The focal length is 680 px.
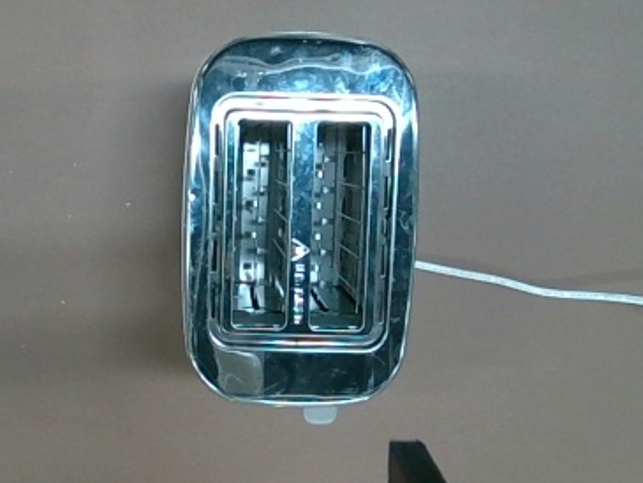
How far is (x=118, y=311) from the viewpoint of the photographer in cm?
62.1

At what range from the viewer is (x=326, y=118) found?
17.43 inches

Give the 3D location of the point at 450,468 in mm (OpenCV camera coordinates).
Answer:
(121, 217, 685)

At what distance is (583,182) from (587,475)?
283 mm

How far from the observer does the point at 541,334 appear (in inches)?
26.74

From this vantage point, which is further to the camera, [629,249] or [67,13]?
[629,249]

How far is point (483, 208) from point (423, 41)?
16.4 cm

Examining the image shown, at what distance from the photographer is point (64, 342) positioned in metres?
0.618

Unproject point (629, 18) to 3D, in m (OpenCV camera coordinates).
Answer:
(0.280, -0.205, 0.651)

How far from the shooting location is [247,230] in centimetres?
51.7

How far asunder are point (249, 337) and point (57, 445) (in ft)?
0.975

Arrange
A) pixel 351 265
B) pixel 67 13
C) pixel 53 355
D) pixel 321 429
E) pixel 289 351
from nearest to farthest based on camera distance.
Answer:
pixel 289 351 < pixel 351 265 < pixel 67 13 < pixel 53 355 < pixel 321 429

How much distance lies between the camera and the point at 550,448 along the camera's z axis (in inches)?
27.40

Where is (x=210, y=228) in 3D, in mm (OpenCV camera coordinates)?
(-73, -9, 443)

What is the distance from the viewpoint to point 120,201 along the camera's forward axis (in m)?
0.608

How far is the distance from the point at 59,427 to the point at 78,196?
22.1cm

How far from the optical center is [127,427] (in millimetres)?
637

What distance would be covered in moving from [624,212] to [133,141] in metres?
0.462

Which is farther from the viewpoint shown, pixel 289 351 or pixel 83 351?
pixel 83 351

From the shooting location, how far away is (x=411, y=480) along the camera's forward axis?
0.137 meters

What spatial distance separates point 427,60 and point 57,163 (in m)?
0.350

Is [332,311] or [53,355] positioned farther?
[53,355]

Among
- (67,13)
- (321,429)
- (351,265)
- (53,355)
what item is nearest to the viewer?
(351,265)
